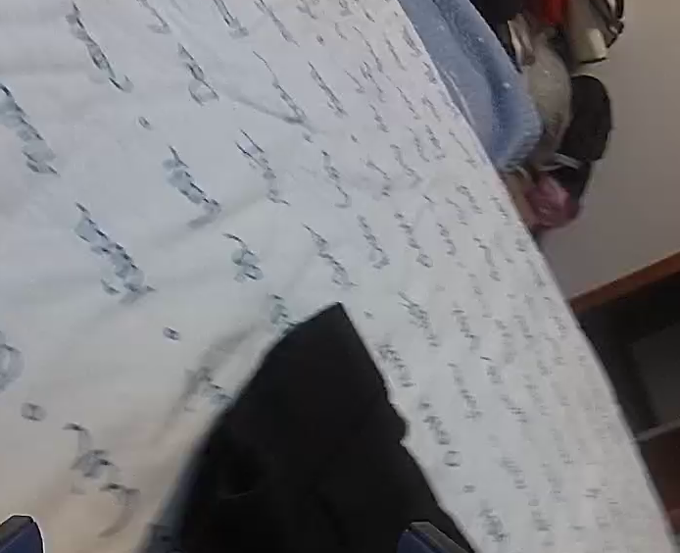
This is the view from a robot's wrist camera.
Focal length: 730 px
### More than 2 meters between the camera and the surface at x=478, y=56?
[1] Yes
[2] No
[2]

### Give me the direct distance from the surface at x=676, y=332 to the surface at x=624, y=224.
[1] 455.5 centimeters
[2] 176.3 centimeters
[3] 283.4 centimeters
[2]

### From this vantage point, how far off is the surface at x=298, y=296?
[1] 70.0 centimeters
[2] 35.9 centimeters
[2]

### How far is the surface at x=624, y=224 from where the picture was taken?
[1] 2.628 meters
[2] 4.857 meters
[1]

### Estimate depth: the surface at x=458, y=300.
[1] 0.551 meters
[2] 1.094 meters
[1]

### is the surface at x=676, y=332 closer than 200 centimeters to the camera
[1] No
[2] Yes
[1]

